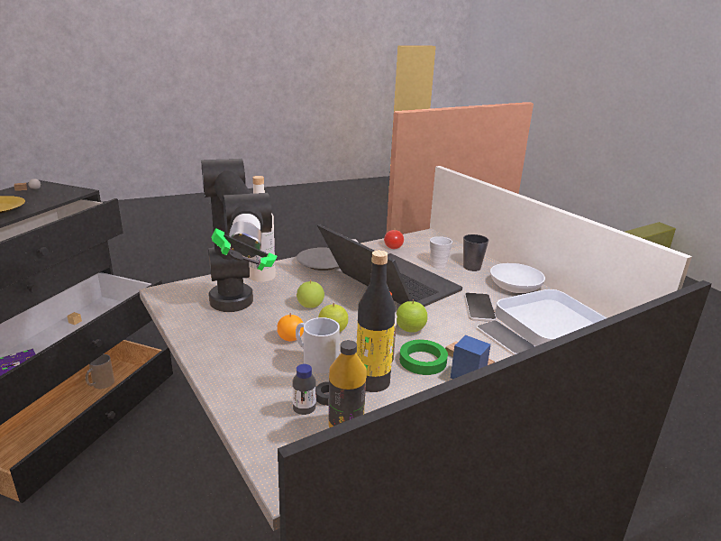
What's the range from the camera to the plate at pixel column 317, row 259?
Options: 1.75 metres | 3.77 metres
1.75 metres
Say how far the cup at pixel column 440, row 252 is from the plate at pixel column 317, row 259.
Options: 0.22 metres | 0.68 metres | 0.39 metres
0.39 metres
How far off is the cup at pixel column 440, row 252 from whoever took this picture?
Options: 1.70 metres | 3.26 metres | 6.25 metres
1.70 metres
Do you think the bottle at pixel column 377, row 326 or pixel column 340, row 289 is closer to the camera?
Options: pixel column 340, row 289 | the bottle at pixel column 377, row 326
the bottle at pixel column 377, row 326
